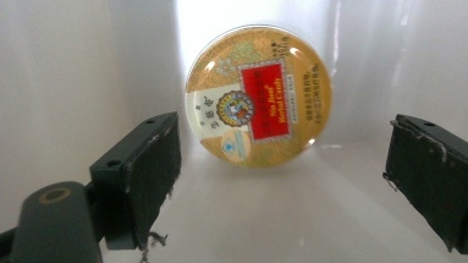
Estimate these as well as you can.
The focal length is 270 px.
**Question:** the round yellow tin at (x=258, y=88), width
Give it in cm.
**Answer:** 7

